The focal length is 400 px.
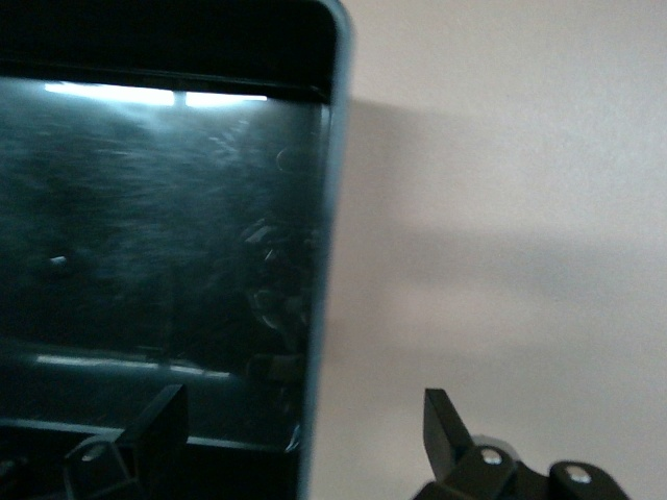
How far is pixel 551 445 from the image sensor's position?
263 mm

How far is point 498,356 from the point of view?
251mm

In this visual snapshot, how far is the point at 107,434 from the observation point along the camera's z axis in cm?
26.0

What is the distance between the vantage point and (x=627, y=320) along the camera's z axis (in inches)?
9.63

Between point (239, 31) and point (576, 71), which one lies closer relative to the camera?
point (239, 31)

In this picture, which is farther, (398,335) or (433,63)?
(398,335)

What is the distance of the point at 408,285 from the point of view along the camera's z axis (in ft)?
0.797

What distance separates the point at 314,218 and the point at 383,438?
152 mm

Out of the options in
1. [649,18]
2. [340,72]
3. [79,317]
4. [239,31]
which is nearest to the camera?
[340,72]

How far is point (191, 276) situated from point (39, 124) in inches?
4.73

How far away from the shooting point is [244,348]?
0.825 feet

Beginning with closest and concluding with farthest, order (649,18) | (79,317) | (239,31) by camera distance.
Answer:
(239,31) < (649,18) < (79,317)

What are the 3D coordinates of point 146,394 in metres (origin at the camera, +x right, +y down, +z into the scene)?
(-0.122, 0.092, 0.258)

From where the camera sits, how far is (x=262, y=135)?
22.6 cm

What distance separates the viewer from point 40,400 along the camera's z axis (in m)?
0.261

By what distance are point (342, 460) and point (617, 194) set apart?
23.7cm

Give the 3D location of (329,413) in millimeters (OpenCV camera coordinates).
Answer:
(-4, 105, 261)

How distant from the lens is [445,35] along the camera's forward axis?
21.4 cm

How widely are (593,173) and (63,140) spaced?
30.3 cm

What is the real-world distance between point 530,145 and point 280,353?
7.53 inches

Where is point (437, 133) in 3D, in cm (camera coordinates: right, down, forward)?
(5.6, -6.6, 22.5)

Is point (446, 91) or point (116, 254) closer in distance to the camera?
point (446, 91)

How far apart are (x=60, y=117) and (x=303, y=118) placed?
0.450 ft
